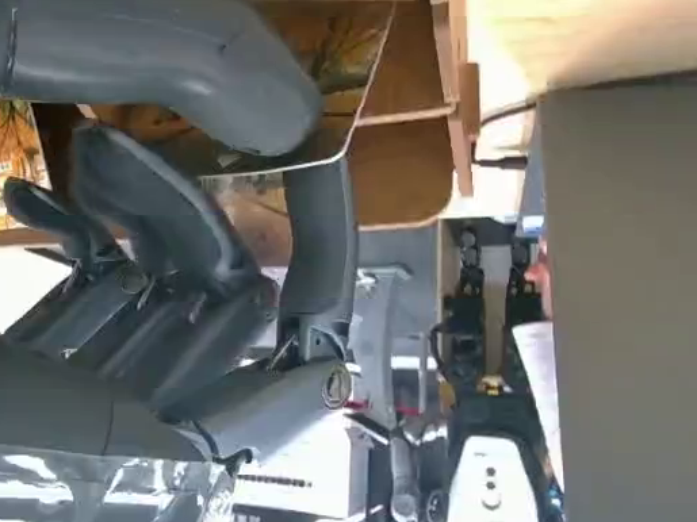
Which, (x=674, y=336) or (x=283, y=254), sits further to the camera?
(x=674, y=336)

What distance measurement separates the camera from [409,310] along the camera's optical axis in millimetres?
3664

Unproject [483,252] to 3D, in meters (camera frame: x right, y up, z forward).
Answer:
(0.526, 0.035, 2.357)

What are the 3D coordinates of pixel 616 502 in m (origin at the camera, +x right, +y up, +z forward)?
(0.095, -0.086, 0.215)

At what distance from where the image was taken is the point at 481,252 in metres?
2.351

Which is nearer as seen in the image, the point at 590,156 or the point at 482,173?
the point at 590,156

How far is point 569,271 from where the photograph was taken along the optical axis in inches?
10.86

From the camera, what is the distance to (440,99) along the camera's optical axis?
15.5 cm

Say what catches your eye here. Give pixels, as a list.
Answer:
- card (322, 84)

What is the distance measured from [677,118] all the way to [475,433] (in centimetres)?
168.2

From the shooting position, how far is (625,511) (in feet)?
0.699

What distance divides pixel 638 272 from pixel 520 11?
0.132 m

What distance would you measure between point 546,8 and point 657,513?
8.56 inches

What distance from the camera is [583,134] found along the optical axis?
0.325m

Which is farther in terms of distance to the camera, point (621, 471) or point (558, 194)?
point (558, 194)

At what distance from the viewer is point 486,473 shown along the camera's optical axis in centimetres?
180.7

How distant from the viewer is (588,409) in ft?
0.779

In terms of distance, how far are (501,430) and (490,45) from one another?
5.664 feet
